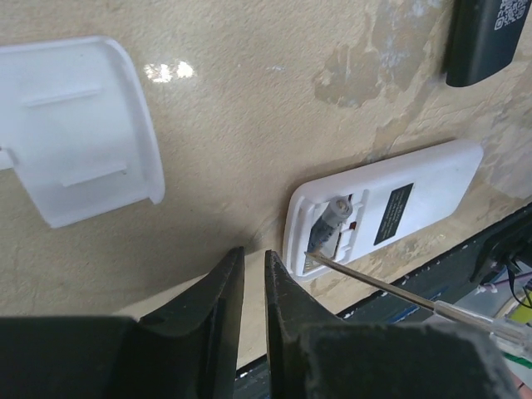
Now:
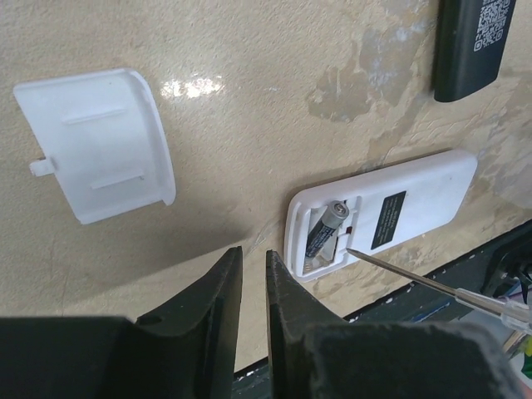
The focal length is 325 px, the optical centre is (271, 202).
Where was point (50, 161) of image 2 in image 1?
[7, 153]
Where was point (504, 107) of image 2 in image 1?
[510, 94]
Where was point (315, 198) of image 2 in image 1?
[319, 191]
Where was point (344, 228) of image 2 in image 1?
[348, 223]
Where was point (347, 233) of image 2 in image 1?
[351, 228]
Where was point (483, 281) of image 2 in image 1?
[473, 270]
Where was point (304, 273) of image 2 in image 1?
[304, 272]
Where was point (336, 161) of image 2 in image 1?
[341, 151]
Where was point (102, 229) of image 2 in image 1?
[78, 233]
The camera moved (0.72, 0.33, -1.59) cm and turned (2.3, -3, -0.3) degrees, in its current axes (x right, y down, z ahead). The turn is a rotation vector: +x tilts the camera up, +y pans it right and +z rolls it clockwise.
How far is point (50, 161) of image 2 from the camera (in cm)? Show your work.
Same point in image 1: (7, 153)
Lens distortion: small
Without the rotation = (7, 153) rotated by (-2.3, 3, 0.3) degrees = (36, 167)
Disparity in x = 36 − 50 = -14 px
Pixels from centre = 36 − 271 = -235 px
Depth = (focal length × move right − pixels from centre × move ahead) / disparity = (325 × 0.72 − (-235) × (-1.59)) / (-14) = (234 − 373.65) / (-14) = -139.65 / (-14) = 10.0 cm
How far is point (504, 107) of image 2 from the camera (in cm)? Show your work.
Same point in image 1: (510, 94)
Lens distortion: small
Without the rotation = (510, 94) rotated by (-2.3, 3, 0.3) degrees = (535, 106)
Disparity in x = 535 − 504 = 31 px
Pixels from centre = 535 − 271 = 264 px
Depth = (focal length × move right − pixels from centre × move ahead) / disparity = (325 × 0.72 − 264 × (-1.59)) / 31 = (234 − (-419.76)) / 31 = 653.76 / 31 = 21.1 cm
